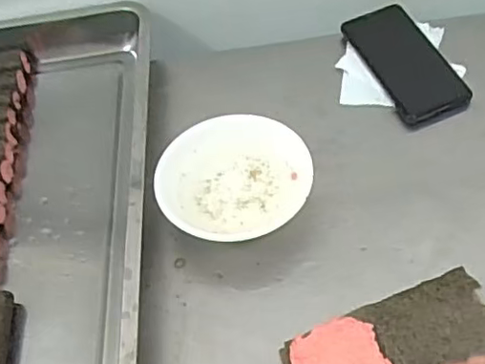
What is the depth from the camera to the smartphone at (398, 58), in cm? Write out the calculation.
Edges: (370, 11), (444, 117)
Actual size parallel to the image plane ≈ 14.1 cm
Size in the image = √((444 − 370)² + (117 − 11)²) = 129 px
Focal length ≈ 600 px
Distance = focal length × actual size / size in the image = 600 × 14.1 / 129 = 65.6 cm
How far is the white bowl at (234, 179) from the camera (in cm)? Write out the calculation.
Edges: (153, 178), (313, 178)
Actual size parallel to the image plane ≈ 15.6 cm
Size in the image = 313 − 153 = 160 px
Distance = focal length × actual size / size in the image = 600 × 15.6 / 160 = 58.5 cm
